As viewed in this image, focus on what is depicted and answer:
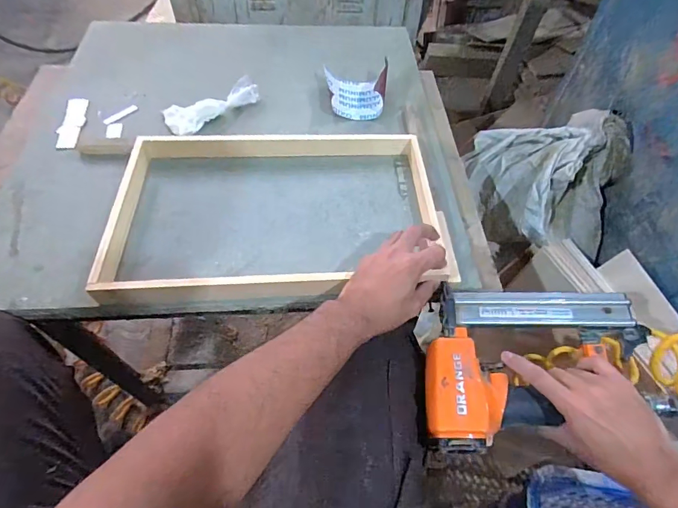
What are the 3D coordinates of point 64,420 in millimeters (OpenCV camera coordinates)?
(-270, 165, 426)

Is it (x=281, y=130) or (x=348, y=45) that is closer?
(x=281, y=130)

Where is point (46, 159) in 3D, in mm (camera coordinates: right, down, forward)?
(-401, -130, 594)

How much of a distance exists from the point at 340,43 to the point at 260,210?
443mm

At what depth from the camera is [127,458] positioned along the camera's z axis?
0.23 metres

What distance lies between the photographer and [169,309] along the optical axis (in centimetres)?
48.5

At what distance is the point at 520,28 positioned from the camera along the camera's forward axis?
108.3cm

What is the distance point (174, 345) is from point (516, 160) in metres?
0.79

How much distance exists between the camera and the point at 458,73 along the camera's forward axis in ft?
4.58

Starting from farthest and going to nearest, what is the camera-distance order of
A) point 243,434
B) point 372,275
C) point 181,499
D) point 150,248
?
point 150,248, point 372,275, point 243,434, point 181,499

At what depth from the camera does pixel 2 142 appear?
2.002 ft

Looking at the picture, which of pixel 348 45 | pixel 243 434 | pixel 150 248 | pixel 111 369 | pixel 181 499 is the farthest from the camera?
pixel 348 45

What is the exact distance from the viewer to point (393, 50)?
0.78 m

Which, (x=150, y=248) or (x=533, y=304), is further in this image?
(x=150, y=248)

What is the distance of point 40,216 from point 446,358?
513 millimetres

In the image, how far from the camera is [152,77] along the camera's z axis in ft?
2.31

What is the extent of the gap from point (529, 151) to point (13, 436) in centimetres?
75.0

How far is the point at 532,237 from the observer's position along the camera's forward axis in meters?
0.68

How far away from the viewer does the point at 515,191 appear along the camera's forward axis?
0.69 metres

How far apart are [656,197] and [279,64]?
64.4 cm

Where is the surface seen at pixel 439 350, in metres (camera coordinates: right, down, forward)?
(0.100, 0.096, 0.409)

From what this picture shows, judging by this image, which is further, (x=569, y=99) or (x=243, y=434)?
(x=569, y=99)

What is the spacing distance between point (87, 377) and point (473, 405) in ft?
2.60
